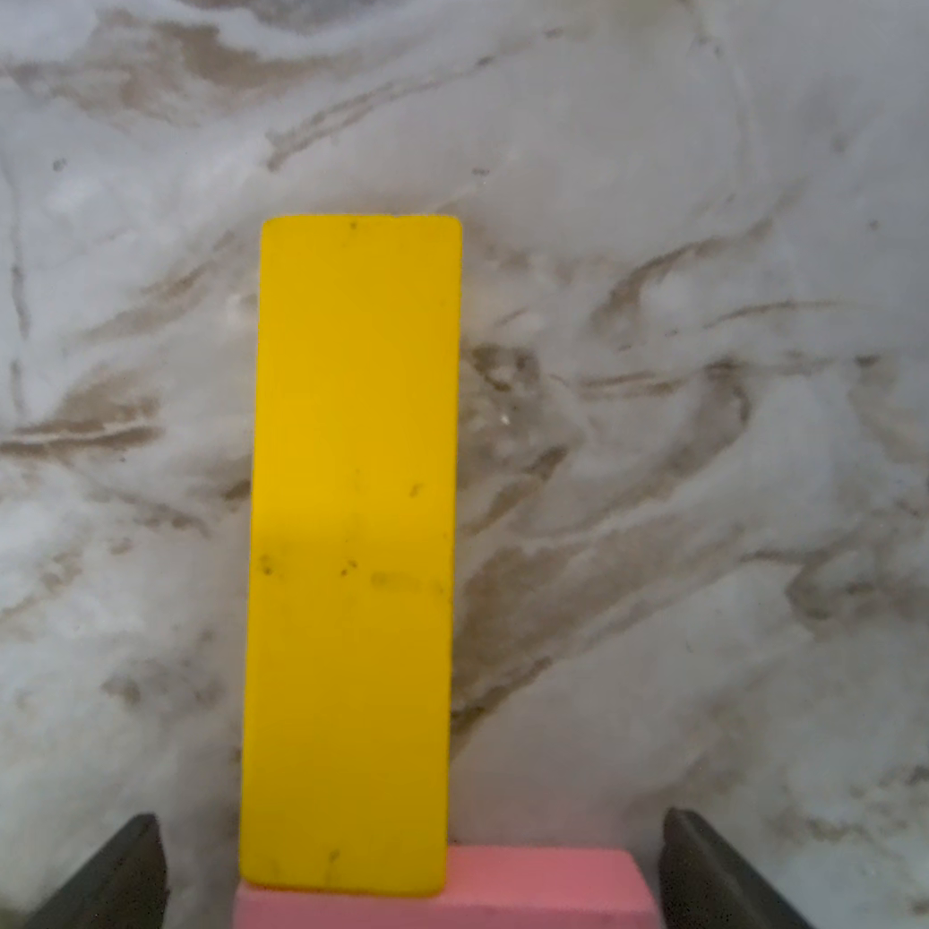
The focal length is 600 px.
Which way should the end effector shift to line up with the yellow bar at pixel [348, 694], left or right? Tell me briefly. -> Going by the photo, left.
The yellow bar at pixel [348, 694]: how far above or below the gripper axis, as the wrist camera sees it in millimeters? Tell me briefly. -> The yellow bar at pixel [348, 694] is 26 mm up.
